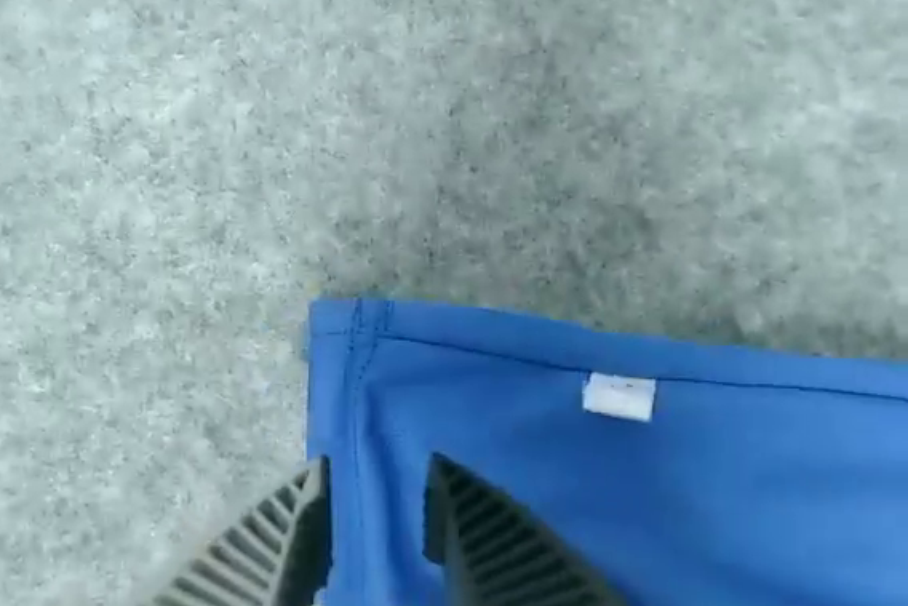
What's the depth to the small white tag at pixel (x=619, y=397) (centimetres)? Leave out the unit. 15.5
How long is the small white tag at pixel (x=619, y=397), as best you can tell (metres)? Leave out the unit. 0.015
